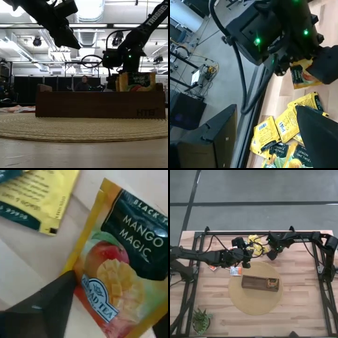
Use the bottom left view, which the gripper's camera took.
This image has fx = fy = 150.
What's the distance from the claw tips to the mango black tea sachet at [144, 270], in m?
0.050 m
